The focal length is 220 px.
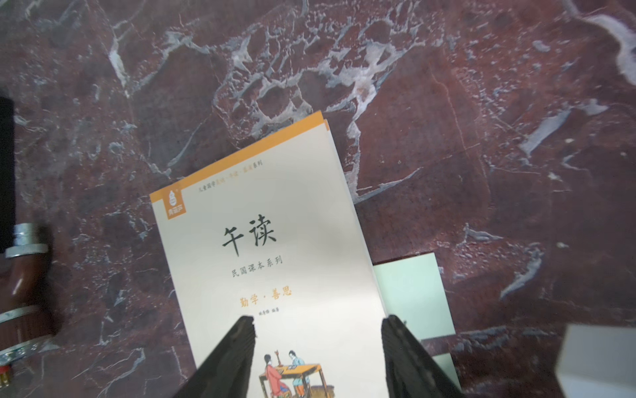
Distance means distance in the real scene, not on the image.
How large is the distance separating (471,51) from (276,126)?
141mm

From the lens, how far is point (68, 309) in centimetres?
21.3

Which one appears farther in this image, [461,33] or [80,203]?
[80,203]

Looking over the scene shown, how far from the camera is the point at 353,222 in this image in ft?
0.523

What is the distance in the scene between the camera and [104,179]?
204 mm

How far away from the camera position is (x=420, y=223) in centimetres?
15.4

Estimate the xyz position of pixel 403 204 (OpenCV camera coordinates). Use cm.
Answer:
(6.0, 0.5, 15.6)

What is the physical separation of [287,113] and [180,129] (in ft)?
0.313

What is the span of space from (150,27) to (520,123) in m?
0.295

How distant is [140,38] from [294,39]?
142 millimetres

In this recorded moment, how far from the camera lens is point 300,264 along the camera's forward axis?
16.4 cm

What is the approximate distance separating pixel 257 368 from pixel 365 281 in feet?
0.352

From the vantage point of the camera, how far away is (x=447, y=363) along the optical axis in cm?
15.1

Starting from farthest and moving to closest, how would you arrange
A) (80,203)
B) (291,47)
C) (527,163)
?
(80,203) → (291,47) → (527,163)

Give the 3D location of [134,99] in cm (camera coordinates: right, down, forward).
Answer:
(-16.2, -8.2, 19.7)

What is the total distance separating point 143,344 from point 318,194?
0.201 m

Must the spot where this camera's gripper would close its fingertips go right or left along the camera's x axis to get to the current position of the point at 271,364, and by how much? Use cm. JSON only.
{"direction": "left", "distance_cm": 3.6}

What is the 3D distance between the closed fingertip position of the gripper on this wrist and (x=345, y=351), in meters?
0.085

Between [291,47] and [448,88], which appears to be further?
[291,47]

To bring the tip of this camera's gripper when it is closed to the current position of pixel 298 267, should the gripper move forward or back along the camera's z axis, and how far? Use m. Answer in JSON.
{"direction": "forward", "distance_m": 0.069}

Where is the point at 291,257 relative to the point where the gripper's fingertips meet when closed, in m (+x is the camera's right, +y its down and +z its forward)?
(-0.019, -0.009, 0.070)

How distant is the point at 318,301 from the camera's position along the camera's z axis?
163mm

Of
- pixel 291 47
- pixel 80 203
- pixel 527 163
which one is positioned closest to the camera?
pixel 527 163

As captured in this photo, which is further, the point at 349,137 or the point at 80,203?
the point at 80,203

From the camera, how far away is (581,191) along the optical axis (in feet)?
0.447

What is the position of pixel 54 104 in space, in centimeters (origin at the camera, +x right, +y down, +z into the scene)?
(-25.5, -8.5, 21.5)

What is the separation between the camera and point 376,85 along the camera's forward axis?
0.520 feet
